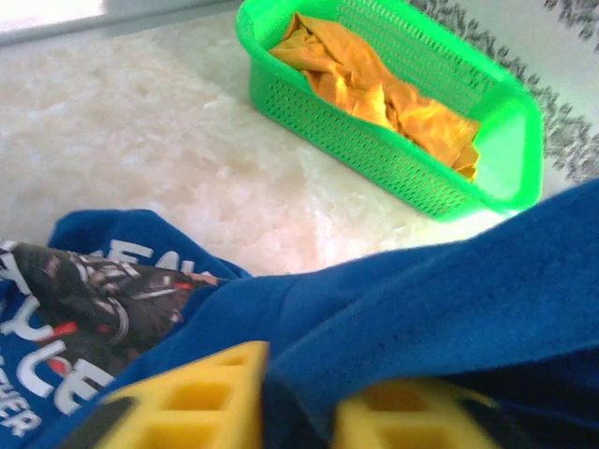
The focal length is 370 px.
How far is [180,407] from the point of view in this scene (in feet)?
0.219

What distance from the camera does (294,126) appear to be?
1.400ft

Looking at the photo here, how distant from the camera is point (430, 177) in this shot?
390 millimetres

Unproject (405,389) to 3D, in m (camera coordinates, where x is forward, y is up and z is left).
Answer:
(0.069, -0.030, -0.021)

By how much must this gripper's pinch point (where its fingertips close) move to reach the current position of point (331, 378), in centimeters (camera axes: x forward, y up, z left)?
(-2.7, 0.7, -0.6)

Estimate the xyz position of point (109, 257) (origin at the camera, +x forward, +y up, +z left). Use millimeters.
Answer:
(271, -22, 136)

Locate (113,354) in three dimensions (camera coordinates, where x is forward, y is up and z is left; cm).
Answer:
(23.9, -8.3, 11.7)

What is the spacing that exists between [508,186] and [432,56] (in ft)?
0.714

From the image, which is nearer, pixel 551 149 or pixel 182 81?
pixel 182 81

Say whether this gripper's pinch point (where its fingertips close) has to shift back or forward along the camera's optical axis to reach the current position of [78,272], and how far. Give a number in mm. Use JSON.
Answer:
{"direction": "forward", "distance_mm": 149}

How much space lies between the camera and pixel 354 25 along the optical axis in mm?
521

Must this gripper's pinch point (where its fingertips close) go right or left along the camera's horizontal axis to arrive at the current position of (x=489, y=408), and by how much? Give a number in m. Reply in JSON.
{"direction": "right", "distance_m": 0.033}

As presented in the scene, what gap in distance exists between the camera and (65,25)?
1.352ft

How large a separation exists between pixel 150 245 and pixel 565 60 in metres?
0.566

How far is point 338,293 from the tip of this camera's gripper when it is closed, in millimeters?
21

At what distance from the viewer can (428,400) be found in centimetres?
6.4

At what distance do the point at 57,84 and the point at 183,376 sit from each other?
0.407m

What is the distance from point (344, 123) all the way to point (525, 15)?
33.0 cm

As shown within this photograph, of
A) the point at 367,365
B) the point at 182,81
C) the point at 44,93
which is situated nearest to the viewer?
the point at 367,365

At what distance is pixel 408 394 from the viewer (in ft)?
0.222

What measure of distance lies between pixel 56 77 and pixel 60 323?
0.884ft

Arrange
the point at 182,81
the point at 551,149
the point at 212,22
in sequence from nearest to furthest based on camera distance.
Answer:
1. the point at 182,81
2. the point at 212,22
3. the point at 551,149

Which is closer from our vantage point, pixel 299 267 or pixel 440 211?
pixel 299 267

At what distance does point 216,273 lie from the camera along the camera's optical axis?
28.9 cm

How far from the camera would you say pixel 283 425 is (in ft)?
0.256

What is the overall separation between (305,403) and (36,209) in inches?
12.87
